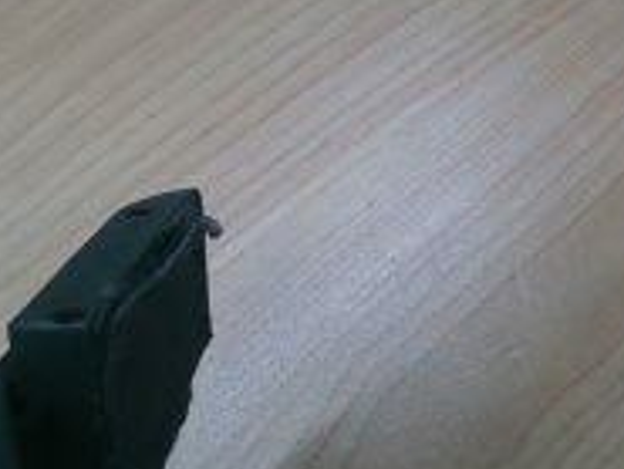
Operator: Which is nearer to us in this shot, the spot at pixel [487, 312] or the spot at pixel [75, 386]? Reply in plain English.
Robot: Should be the spot at pixel [75, 386].
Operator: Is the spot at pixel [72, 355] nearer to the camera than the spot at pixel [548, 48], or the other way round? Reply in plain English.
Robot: It looks like the spot at pixel [72, 355] is nearer.
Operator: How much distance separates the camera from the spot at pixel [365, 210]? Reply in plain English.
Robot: Depth: 150 mm.
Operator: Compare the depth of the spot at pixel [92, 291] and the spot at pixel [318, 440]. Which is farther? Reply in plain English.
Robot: I think the spot at pixel [318, 440].
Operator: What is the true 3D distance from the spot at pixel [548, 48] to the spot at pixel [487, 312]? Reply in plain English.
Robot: That's roughly 69 mm.
